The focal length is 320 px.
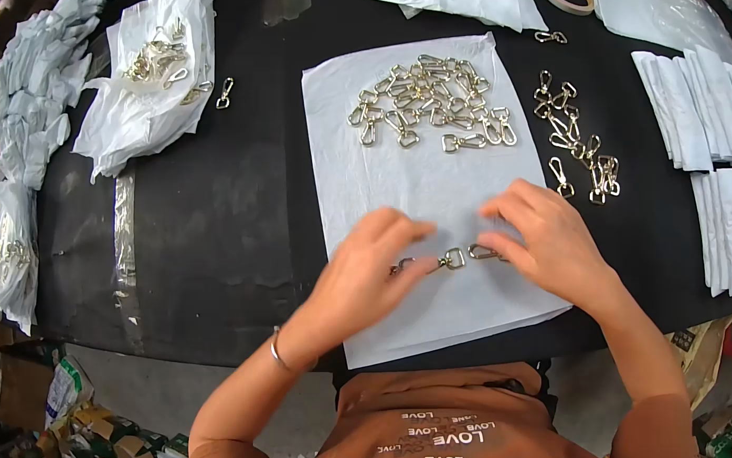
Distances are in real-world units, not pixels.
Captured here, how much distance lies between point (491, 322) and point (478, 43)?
1.094 feet

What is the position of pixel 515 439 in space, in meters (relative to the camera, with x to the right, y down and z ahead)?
(0.135, 0.187, 0.223)

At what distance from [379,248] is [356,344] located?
12.5cm

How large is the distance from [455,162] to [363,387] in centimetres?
32.2

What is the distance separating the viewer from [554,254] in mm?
241

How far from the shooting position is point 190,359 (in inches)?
15.02

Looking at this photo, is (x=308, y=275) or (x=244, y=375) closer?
(x=244, y=375)

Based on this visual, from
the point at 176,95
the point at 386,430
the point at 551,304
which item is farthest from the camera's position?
the point at 176,95

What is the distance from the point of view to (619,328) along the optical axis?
23.2 centimetres

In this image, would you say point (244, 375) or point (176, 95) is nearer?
point (244, 375)

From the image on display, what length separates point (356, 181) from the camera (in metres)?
0.356

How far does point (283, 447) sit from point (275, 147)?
1.361 metres

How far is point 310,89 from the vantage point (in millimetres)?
371

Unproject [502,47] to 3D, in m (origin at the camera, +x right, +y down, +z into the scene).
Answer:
(0.163, -0.230, 0.330)

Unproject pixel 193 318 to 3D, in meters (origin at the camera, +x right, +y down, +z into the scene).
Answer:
(-0.234, 0.114, 0.379)

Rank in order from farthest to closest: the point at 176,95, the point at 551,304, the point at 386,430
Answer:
1. the point at 176,95
2. the point at 551,304
3. the point at 386,430

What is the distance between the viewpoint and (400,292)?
289 millimetres

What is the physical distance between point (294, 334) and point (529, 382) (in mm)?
331

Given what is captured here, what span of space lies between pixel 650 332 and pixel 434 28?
43.9 cm

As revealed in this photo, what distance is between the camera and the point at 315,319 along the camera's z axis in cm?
28.3

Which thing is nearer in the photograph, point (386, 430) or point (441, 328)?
point (386, 430)

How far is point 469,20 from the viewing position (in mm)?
345

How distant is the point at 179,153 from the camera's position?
0.399 metres
